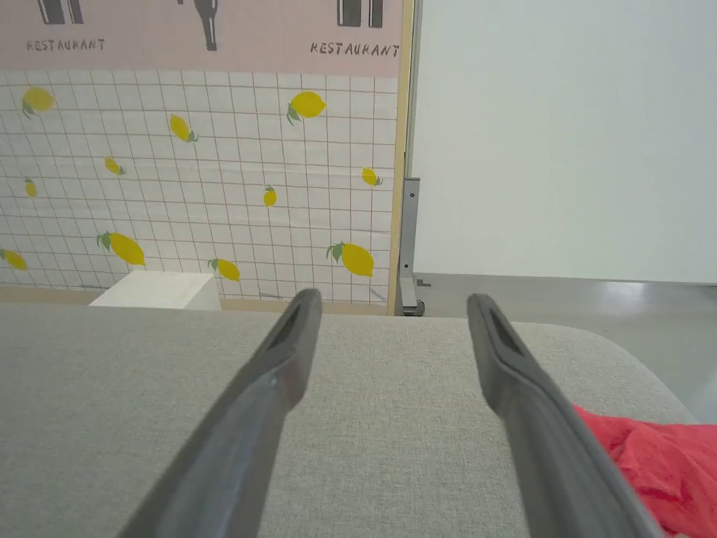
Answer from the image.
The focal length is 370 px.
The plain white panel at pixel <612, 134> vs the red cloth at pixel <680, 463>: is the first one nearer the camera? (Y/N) N
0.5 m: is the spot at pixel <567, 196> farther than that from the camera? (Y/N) Y
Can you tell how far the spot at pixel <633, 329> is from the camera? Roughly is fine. 1.01 m
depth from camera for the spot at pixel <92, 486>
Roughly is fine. 0.25 m
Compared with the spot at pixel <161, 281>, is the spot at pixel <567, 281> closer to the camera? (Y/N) N
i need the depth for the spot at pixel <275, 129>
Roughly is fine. 0.81 m
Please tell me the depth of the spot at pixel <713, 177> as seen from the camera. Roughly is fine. 0.93 m
